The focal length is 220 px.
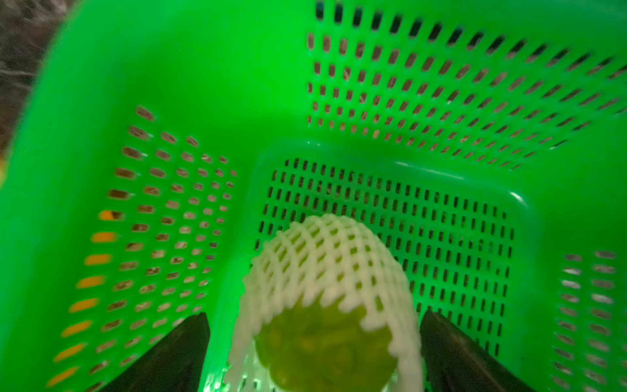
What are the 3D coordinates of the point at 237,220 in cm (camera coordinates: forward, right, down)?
(14.5, -4.8, 1.2)

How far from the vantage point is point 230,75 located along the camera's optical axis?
9.7cm

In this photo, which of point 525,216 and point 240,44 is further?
point 525,216

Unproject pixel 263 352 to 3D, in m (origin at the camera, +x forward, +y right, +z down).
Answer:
(0.075, -0.016, 0.048)

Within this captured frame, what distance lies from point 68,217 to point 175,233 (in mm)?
41

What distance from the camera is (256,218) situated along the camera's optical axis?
0.148 meters

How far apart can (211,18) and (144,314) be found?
4.52 inches

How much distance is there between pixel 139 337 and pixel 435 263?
16.4 cm

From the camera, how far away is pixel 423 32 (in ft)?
0.261

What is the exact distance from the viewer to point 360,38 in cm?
8.6

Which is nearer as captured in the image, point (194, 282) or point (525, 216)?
point (194, 282)

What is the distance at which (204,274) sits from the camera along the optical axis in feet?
0.424

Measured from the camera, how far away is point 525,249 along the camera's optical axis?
142 mm

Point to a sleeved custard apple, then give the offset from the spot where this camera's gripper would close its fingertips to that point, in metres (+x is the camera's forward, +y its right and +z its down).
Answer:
(325, 343), offset (-0.027, 0.004, -0.010)

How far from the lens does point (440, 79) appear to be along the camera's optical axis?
0.094 meters

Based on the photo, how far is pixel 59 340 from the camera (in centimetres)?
6.8

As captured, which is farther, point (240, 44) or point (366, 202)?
point (366, 202)

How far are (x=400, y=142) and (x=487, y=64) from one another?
55 mm
